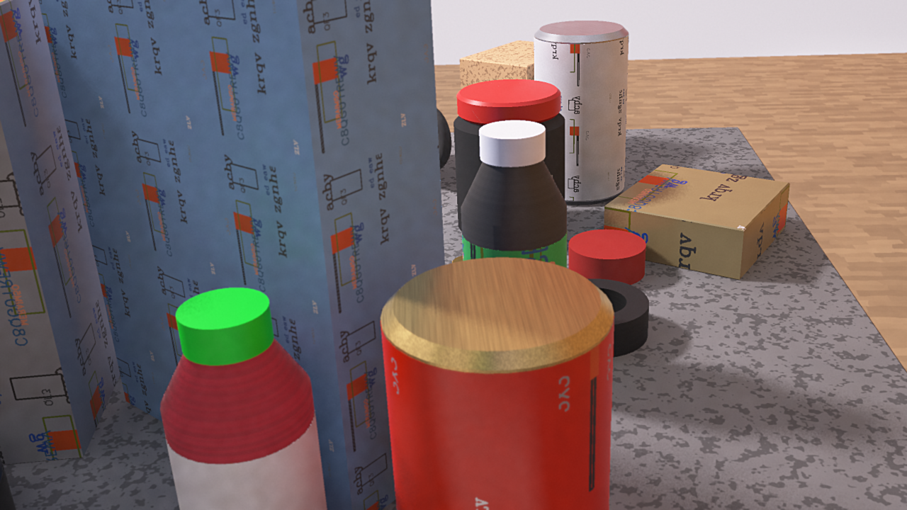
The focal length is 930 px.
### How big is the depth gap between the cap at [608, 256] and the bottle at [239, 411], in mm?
249

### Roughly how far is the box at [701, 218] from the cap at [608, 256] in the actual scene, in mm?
63

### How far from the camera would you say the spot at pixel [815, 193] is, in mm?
3005

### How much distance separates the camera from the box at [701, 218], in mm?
556

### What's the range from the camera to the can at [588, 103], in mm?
642

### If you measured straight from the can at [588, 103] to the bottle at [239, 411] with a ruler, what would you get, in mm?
410

